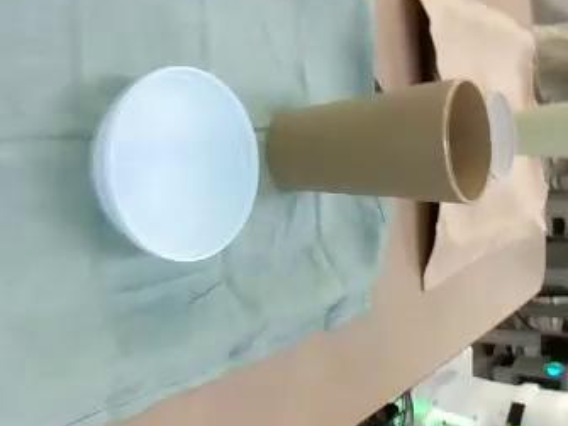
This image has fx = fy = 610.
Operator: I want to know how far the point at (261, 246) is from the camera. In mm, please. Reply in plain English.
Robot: The point at (261, 246) has a depth from the camera of 495 millimetres.
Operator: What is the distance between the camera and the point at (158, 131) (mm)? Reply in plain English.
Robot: Looking through the camera, the point at (158, 131) is about 387 millimetres away.
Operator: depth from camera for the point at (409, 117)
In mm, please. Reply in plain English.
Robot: Along the camera's viewing axis, the point at (409, 117) is 402 millimetres out.
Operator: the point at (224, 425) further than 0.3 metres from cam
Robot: Yes.
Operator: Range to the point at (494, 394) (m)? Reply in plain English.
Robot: The camera sees the point at (494, 394) at a depth of 0.970 metres.
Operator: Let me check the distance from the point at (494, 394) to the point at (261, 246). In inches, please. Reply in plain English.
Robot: The straight-line distance between the point at (494, 394) and the point at (261, 246) is 26.2 inches.
